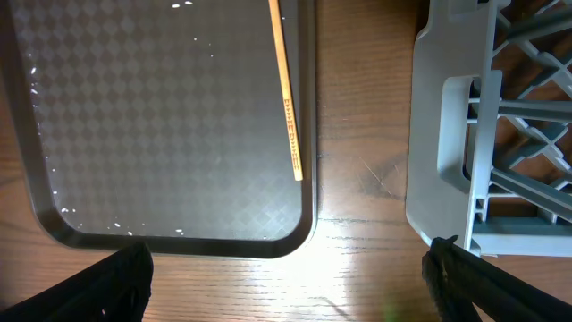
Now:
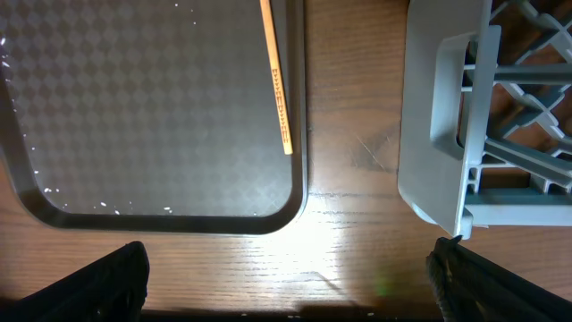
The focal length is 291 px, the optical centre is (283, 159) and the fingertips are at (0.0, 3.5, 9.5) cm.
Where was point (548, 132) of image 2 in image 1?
[554, 164]
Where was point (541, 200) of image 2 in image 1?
[549, 231]
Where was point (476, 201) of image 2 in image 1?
[484, 230]
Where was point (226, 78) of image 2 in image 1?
[240, 107]
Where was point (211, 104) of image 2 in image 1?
[225, 130]
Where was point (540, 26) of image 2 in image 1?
[541, 63]
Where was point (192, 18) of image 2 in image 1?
[210, 51]
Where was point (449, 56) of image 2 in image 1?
[454, 92]
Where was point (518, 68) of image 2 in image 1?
[522, 103]
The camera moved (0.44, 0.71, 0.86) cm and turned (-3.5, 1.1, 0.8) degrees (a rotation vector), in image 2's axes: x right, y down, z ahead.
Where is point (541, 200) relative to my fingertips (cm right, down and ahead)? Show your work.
Same point in image 1: (549, 231)
Lens distortion: small
Without the rotation = (549, 231) rotated by (3.5, -1.1, -0.8) degrees = (537, 208)
Disparity in y = 208 - 200 = 8 px, too small to triangulate
Estimated depth ≈ 22.3 cm
Right of the camera ≈ 20.0 cm
Down from the camera ≈ 3.2 cm
From the fingertips = (right, down, depth) - fingertips = (20.0, 3.2, 22.3) - (0.0, 3.5, 9.5) = (20.0, -0.3, 12.8) cm
Is that point where the fingertips would close? no
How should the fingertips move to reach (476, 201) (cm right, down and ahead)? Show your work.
Same point in image 1: (484, 230)
Lens distortion: small
Without the rotation = (484, 230) rotated by (3.5, -1.1, -0.8) degrees = (474, 208)
Disparity in y = 208 - 201 = 7 px, too small to triangulate
Estimated depth ≈ 22.7 cm
Right of the camera ≈ 15.3 cm
Down from the camera ≈ 3.3 cm
From the fingertips = (right, down, depth) - fingertips = (15.3, 3.3, 22.7) - (0.0, 3.5, 9.5) = (15.3, -0.2, 13.2) cm
Is that point where the fingertips would close? no
